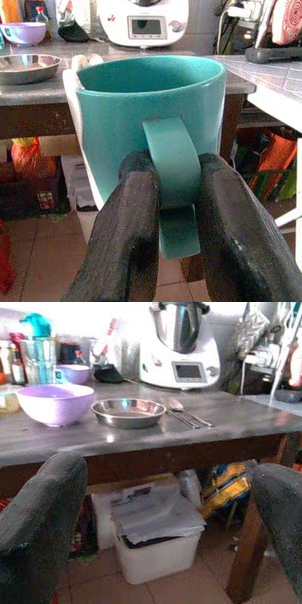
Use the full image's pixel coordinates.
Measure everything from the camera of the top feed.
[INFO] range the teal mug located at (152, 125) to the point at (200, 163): 21 mm.
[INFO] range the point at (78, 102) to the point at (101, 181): 40 mm.
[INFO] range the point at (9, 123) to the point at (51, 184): 687 mm.
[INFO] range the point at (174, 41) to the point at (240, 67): 252 mm.
